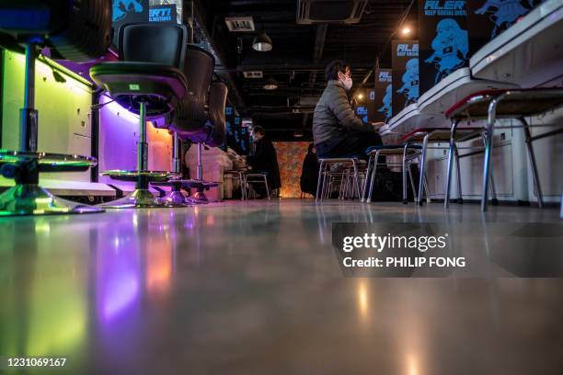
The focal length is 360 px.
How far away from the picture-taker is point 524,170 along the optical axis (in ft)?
9.24

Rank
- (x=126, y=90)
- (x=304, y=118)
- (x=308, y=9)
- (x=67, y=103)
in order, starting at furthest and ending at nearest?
(x=304, y=118) → (x=308, y=9) → (x=67, y=103) → (x=126, y=90)

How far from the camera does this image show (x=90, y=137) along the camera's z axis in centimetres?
311

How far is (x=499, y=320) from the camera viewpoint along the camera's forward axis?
0.24 meters

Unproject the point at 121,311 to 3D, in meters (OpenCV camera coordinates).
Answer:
(-0.11, 0.09, 0.25)

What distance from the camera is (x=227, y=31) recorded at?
801 centimetres

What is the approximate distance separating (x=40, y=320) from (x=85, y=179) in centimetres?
310

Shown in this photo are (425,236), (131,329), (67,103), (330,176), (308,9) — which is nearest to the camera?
(131,329)

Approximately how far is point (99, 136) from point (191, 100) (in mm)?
956

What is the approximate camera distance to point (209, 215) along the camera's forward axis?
5.12 ft

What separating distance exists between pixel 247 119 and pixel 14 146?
39.8ft

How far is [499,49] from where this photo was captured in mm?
2170

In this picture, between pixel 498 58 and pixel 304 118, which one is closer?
pixel 498 58

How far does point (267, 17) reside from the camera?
22.4 ft

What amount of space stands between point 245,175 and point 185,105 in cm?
427

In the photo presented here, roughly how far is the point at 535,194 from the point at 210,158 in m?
4.92

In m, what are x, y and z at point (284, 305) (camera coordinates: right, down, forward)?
(0.00, 0.09, 0.27)

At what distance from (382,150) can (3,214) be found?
9.39 feet

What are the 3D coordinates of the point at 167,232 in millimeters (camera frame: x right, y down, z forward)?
(-263, 105, 831)

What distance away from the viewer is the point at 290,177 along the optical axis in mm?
17438

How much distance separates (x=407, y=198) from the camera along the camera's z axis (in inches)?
166

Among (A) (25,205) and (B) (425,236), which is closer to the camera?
(B) (425,236)
